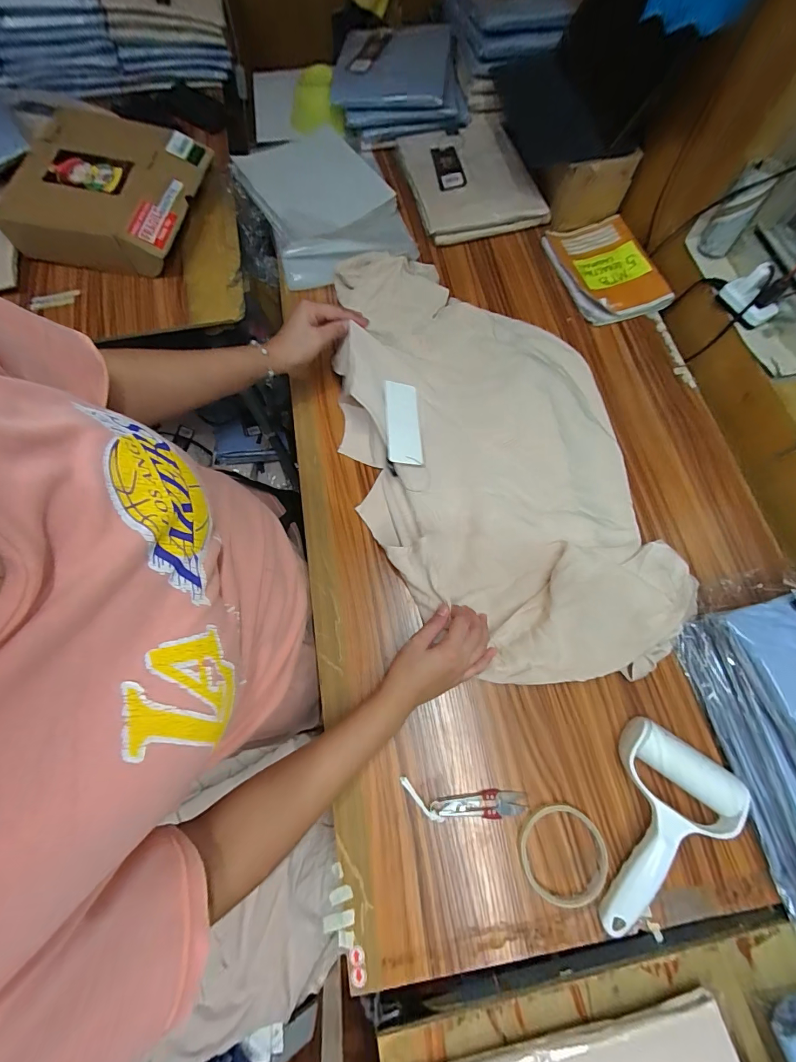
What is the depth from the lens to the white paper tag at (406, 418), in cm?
53.9
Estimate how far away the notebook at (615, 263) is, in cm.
66.6
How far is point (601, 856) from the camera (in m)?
0.40
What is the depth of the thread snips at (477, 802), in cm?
42.6
